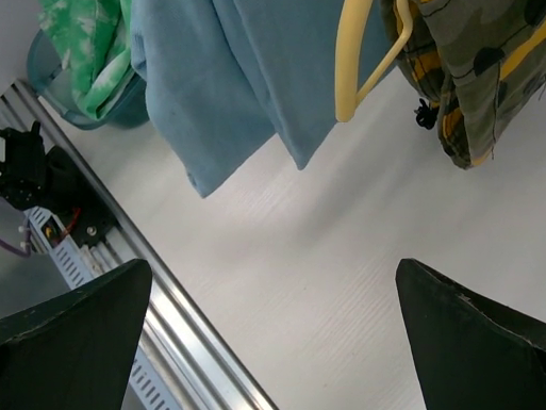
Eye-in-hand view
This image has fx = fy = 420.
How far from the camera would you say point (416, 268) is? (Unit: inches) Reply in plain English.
Looks like 5.1 in.
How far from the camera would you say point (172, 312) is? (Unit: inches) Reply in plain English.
Looks like 21.3 in.
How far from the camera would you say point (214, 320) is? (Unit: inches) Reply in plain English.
Looks like 20.3 in.
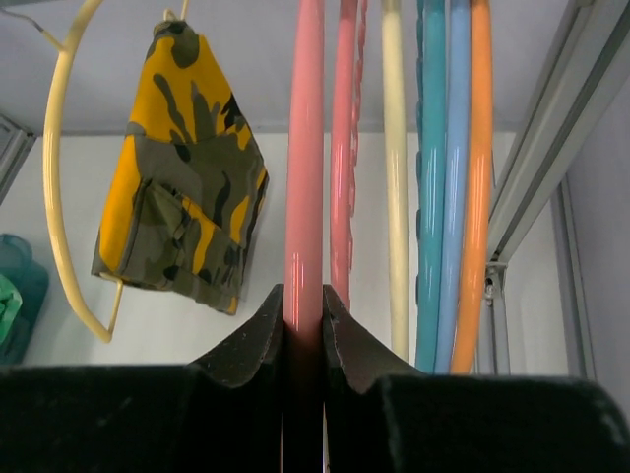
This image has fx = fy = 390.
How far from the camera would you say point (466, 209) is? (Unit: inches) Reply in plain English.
Looks like 8.0 in.
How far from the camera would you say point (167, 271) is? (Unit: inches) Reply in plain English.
Looks like 14.8 in.
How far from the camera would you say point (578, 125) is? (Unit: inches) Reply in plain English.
Looks like 10.8 in.
